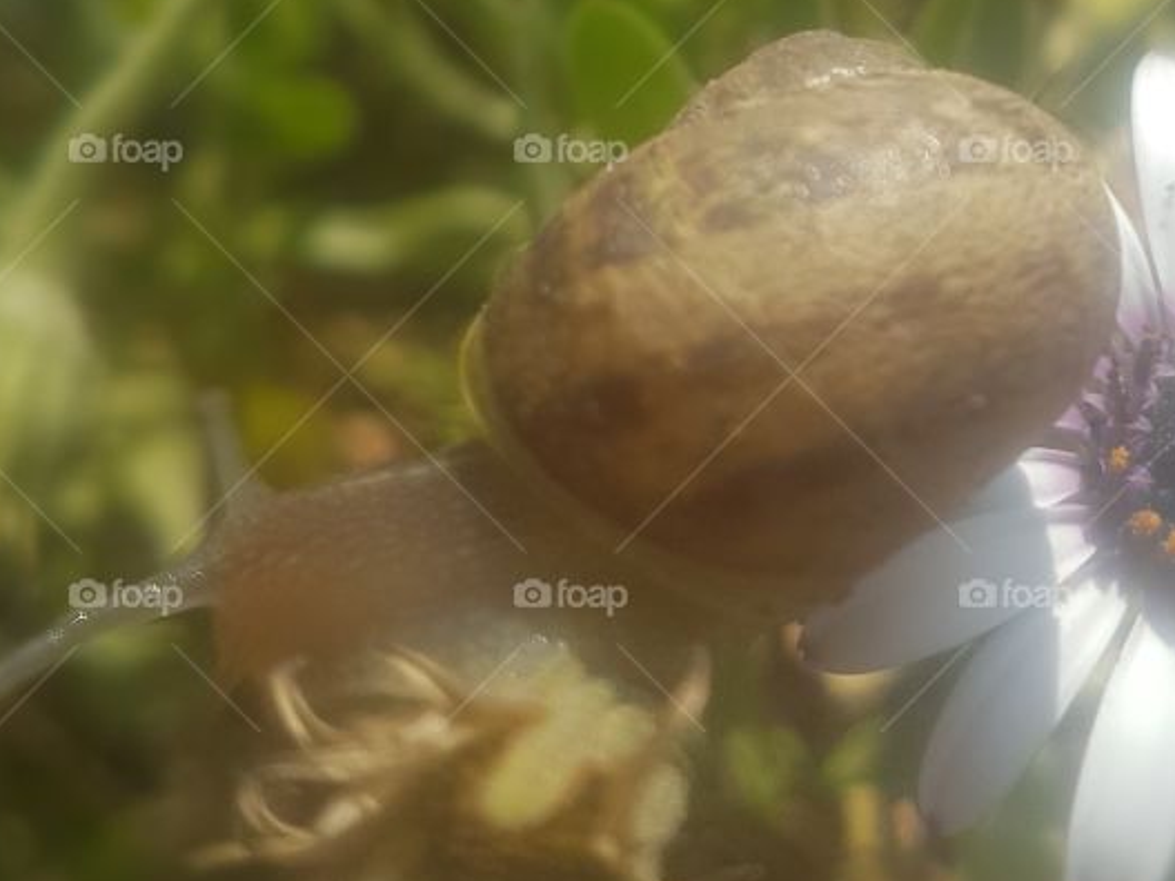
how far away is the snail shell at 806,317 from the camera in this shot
12.2 cm

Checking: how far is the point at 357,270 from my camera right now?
18.7 cm

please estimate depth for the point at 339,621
13.8 cm

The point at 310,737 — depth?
13.5 cm

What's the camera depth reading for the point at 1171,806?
13.7 cm

